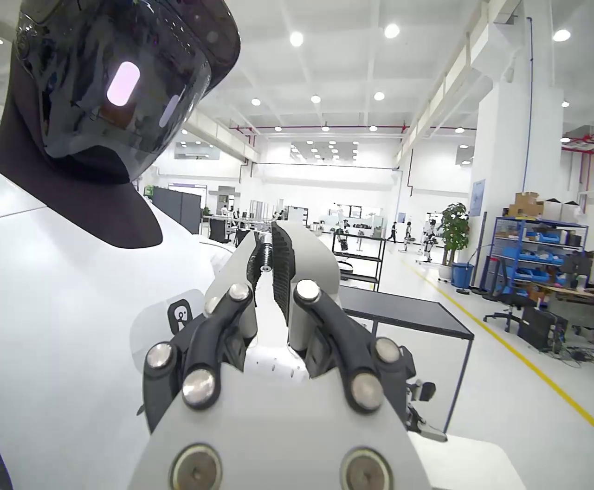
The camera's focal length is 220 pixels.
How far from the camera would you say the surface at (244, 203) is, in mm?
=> 7196mm
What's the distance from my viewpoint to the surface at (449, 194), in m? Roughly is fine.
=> 6.69m
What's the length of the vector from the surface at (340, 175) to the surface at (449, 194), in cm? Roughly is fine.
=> 343cm
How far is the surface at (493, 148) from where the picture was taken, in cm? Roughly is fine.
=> 396cm
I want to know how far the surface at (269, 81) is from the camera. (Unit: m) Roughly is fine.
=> 5.46m
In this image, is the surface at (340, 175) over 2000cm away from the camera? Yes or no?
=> no
